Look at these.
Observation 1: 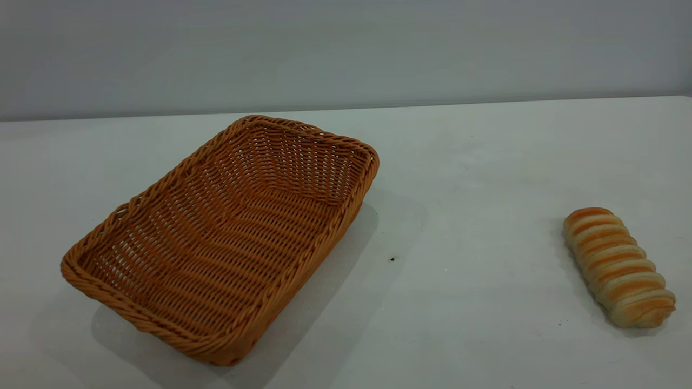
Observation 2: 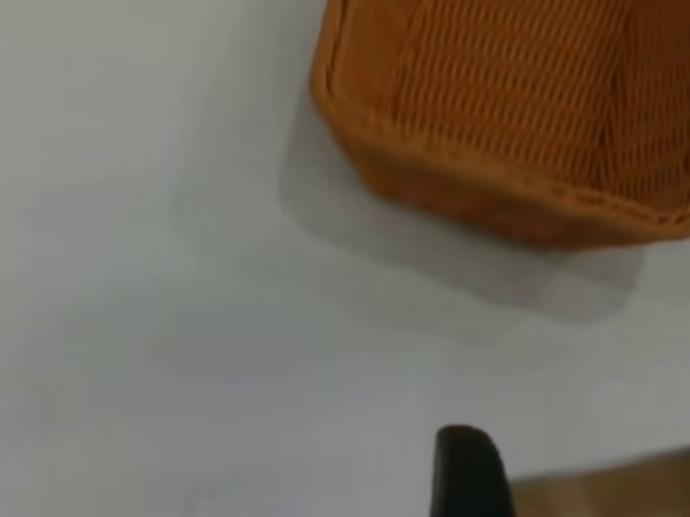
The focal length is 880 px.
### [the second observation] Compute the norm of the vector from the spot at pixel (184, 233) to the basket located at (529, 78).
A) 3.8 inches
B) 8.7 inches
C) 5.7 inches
B

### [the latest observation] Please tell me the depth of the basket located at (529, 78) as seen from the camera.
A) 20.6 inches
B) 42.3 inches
A

